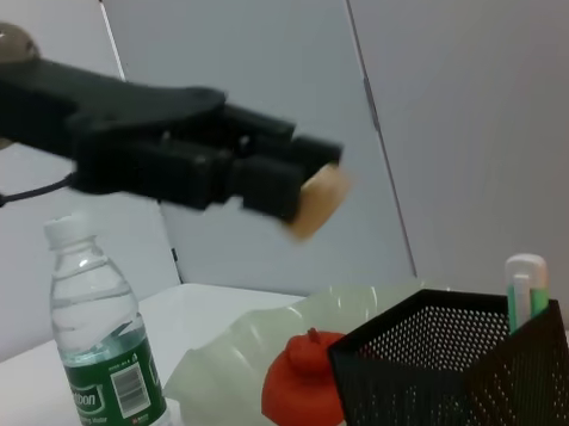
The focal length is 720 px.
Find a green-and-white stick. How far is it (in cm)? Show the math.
Position in the image: (523, 294)
Opposite edges: (525, 254), (529, 319)
Span in the image = √((529 - 525)² + (319 - 254)²) = 65 px
Physical span ≈ 2.7 cm
Distance from the camera = focal length × physical span / span in the image = 720 × 2.7 / 65 = 29.9 cm
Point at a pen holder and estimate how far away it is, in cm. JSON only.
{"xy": [457, 381], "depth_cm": 26.7}
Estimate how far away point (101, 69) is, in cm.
93.6
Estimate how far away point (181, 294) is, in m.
0.923
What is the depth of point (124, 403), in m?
0.485
